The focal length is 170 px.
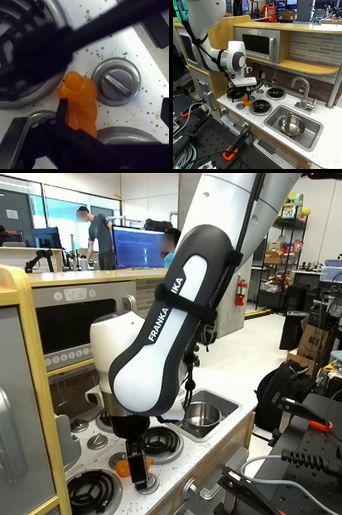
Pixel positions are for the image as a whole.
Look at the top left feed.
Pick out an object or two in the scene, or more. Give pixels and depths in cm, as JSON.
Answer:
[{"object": "metal knob", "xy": [116, 82], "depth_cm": 17.7}]

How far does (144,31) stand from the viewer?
754mm

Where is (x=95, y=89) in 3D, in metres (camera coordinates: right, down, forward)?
(0.010, 0.005, 0.167)

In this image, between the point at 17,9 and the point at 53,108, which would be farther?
the point at 53,108

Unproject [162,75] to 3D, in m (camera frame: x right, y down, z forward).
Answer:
(0.086, -0.010, 0.188)

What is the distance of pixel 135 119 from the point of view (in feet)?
0.647

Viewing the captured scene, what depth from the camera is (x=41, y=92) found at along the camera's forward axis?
0.571 ft

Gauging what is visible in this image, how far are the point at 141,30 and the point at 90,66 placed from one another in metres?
0.657

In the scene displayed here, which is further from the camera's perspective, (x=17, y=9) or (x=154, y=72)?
(x=154, y=72)

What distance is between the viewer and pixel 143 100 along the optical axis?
0.633 feet

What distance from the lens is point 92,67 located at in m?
0.182

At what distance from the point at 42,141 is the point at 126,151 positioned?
0.181 ft

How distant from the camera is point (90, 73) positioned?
18.3cm

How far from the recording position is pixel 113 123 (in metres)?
0.197

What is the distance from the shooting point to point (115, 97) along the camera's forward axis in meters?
0.181

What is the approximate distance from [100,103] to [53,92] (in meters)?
0.053

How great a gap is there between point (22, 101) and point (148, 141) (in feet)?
0.470

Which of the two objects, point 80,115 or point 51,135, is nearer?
point 51,135
